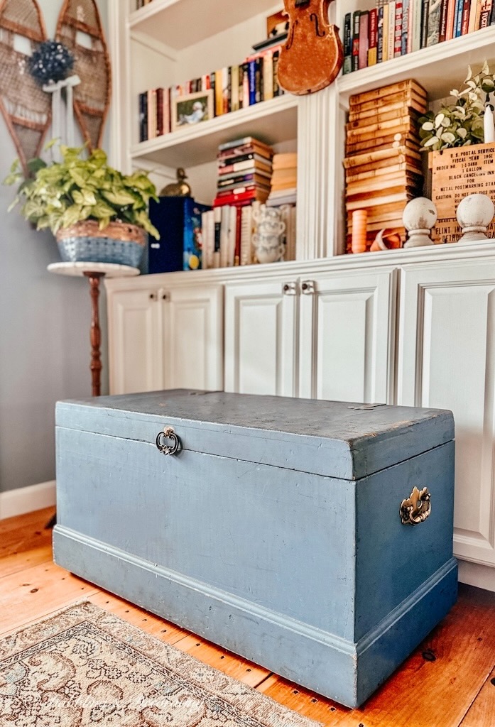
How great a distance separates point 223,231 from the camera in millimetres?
2025

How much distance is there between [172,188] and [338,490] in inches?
67.4

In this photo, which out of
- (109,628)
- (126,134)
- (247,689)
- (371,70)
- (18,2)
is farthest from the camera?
(126,134)

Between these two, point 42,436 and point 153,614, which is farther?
point 42,436

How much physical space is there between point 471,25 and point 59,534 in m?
1.78

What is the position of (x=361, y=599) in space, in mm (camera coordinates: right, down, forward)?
(196, 404, 891)

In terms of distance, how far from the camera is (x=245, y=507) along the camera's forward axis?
3.34 ft

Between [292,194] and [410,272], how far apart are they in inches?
27.1

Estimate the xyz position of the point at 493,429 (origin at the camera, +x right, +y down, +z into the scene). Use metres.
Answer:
(0.59, 0.16, 1.25)

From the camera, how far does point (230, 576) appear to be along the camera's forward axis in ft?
3.44

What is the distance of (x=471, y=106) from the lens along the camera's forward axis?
145cm

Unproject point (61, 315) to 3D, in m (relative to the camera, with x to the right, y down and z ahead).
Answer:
(-0.74, -0.19, 2.07)

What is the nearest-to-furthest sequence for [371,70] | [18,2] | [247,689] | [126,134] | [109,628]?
1. [247,689]
2. [109,628]
3. [371,70]
4. [18,2]
5. [126,134]

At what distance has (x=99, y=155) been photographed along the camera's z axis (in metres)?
1.73

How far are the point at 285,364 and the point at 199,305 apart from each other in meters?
0.42

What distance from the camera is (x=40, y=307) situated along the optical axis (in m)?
1.99

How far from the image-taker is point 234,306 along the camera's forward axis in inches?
69.6

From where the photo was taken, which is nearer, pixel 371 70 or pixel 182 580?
pixel 182 580

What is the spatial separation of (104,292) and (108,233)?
538mm

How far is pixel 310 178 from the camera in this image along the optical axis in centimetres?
166

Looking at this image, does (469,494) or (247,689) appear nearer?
(247,689)

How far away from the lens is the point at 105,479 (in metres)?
1.30

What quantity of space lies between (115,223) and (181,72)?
1091mm
